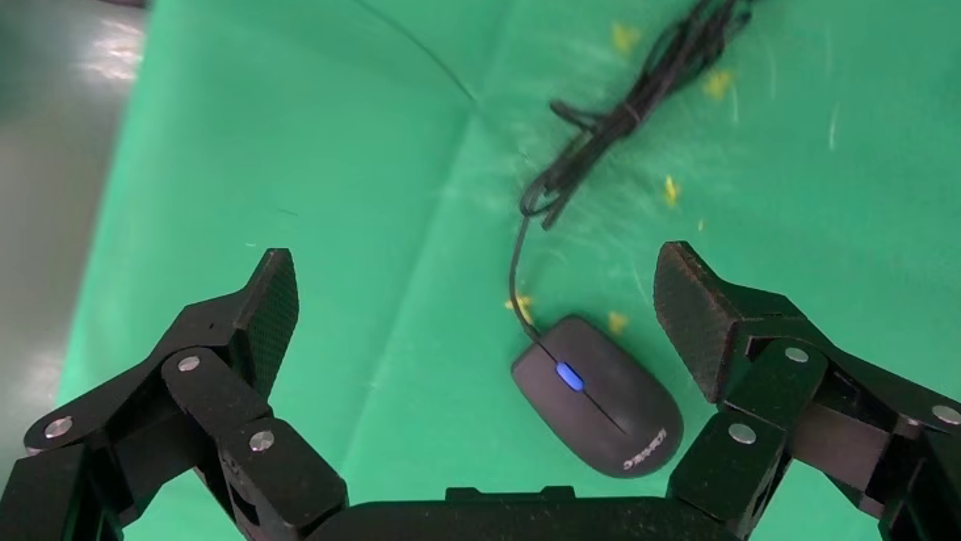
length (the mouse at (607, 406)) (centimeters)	9.5
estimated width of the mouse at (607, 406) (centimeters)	5.9
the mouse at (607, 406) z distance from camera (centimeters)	30.4
